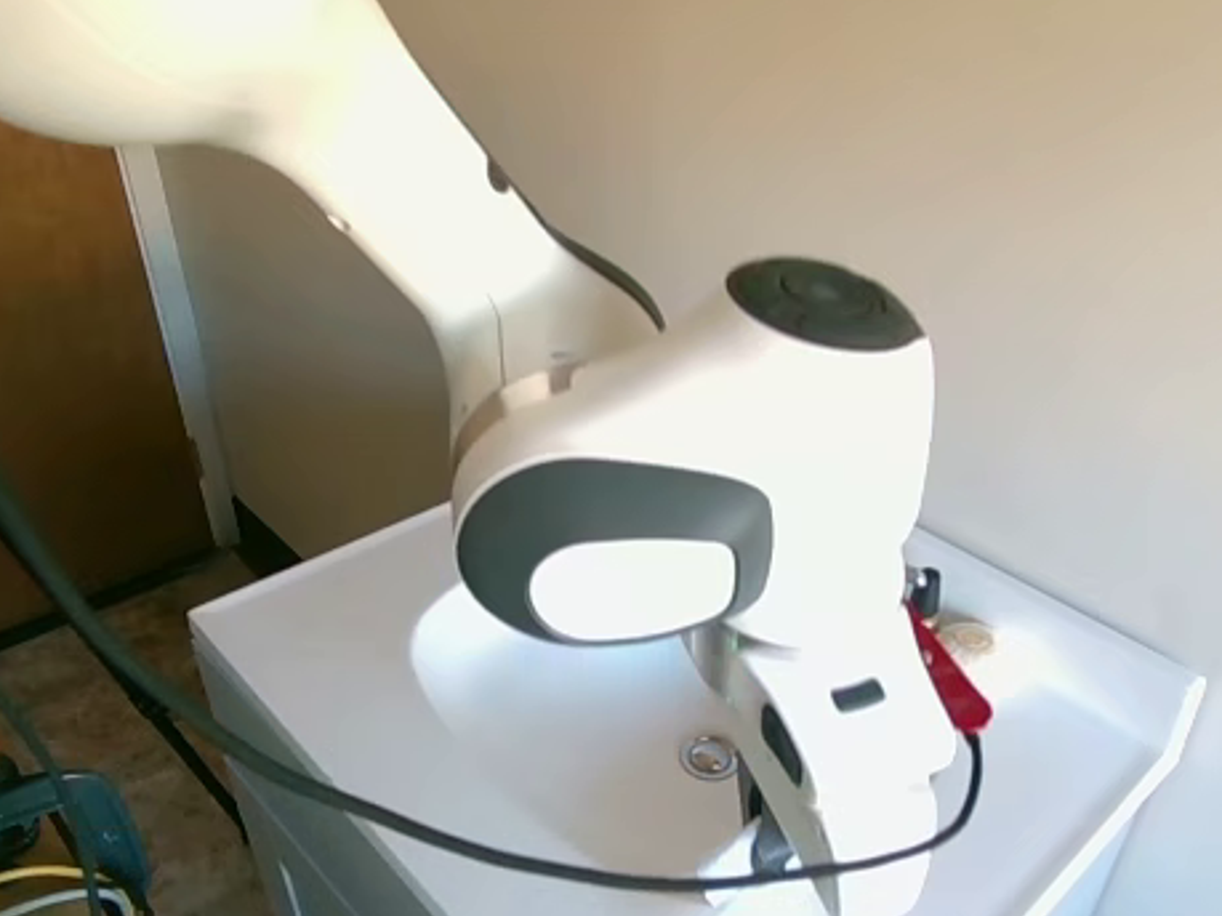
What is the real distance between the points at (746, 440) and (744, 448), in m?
0.003
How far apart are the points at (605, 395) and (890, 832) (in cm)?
20.4
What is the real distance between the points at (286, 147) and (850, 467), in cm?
21.4
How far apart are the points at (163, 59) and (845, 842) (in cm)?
33.4
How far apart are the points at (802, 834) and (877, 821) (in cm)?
5.3
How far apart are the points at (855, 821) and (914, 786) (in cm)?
2.8
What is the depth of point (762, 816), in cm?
52.1
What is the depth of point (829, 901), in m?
0.42
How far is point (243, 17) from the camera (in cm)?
24.3
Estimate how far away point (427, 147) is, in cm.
36.3
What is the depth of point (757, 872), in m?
0.55
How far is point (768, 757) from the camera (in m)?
0.47
